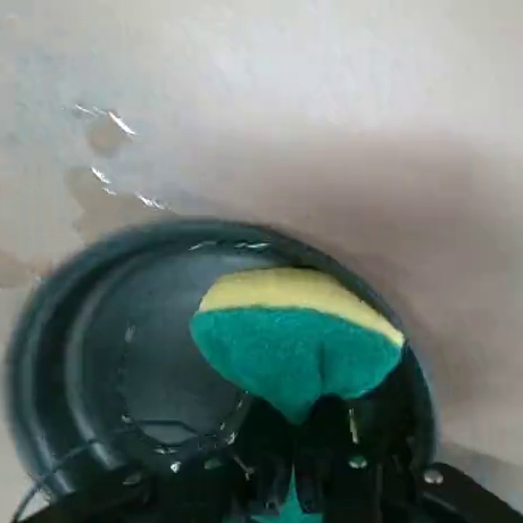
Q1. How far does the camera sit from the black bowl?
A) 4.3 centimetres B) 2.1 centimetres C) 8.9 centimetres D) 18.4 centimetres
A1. D) 18.4 centimetres

